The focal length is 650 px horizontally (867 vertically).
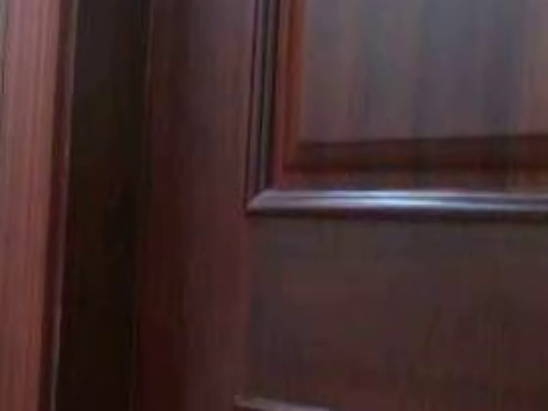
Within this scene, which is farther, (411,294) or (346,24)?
(346,24)

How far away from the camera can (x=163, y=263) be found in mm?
618

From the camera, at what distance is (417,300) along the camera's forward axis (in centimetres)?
50.7

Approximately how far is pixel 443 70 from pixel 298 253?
162 mm

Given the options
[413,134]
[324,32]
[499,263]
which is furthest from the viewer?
[324,32]

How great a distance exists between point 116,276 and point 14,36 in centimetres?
18.2

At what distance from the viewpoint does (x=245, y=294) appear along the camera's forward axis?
0.577 metres

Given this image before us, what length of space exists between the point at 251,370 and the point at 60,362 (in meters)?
0.165

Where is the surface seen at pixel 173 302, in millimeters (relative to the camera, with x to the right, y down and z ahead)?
(-97, 70, 609)

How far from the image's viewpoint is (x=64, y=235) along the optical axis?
1.796 ft

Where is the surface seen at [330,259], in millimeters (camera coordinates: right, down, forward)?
(47, 34, 543)

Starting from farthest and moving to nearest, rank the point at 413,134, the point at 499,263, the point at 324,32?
the point at 324,32, the point at 413,134, the point at 499,263

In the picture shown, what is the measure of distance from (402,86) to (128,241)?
0.276 m

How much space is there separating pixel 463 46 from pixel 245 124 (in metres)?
0.196

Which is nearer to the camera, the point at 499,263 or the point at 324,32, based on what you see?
the point at 499,263

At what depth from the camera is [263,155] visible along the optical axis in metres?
0.582

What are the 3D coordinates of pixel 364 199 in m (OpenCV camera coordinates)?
(0.074, -0.003, 0.535)

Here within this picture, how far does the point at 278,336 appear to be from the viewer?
21.96 inches

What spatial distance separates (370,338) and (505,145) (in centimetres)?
15.2

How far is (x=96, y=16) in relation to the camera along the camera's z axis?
1.895ft

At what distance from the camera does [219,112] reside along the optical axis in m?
0.607

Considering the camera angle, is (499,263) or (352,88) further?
(352,88)

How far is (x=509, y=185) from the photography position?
485 mm
